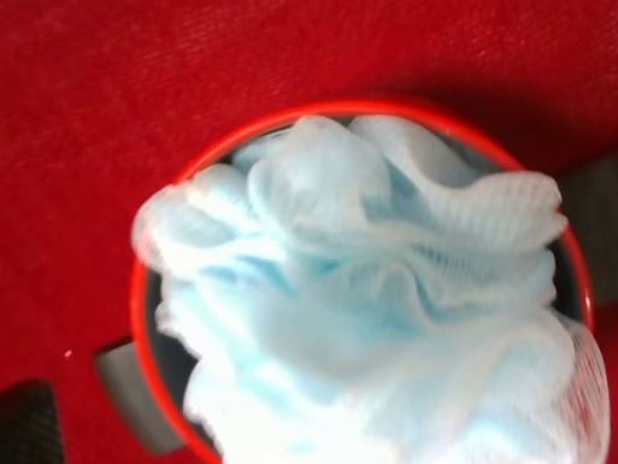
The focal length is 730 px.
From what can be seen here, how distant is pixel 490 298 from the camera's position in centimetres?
18.5

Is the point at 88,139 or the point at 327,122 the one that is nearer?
the point at 327,122

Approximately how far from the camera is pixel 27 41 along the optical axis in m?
0.288

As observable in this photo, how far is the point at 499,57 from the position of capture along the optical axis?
26.4 centimetres

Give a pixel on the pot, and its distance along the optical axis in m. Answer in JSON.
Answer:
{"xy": [349, 109], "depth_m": 0.209}

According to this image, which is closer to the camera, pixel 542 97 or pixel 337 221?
pixel 337 221

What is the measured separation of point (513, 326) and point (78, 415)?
0.753 ft

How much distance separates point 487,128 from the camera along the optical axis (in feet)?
0.894

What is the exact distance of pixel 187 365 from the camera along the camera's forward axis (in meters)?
0.259

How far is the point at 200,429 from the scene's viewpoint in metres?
0.257

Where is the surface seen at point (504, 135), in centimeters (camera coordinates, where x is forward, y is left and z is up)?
(27.2, -7.3, 3.6)

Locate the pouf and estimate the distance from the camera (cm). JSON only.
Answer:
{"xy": [374, 336], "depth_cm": 18.2}

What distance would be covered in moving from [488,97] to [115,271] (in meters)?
0.169

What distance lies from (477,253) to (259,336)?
2.36 inches

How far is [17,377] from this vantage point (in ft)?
1.111

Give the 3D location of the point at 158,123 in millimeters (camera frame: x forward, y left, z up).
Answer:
(291, 59, 43)

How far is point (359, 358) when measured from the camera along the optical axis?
18.1cm

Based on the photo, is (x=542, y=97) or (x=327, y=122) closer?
(x=327, y=122)

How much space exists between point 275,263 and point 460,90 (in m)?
0.120
